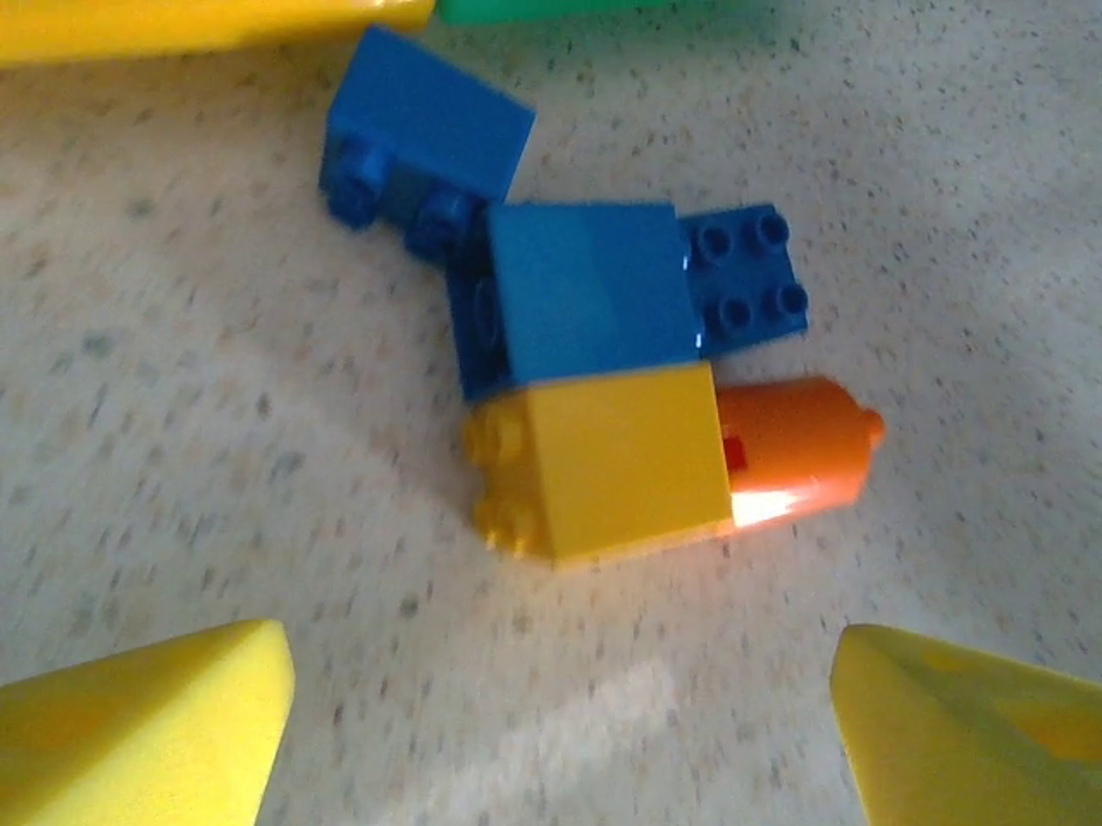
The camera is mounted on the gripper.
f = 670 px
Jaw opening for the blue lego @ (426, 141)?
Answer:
Looks like 31mm.
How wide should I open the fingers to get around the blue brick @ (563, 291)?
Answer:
About 30mm.
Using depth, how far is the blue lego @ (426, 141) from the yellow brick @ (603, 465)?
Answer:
Looks like 62mm.
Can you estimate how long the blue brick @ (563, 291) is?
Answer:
Looks like 47mm.
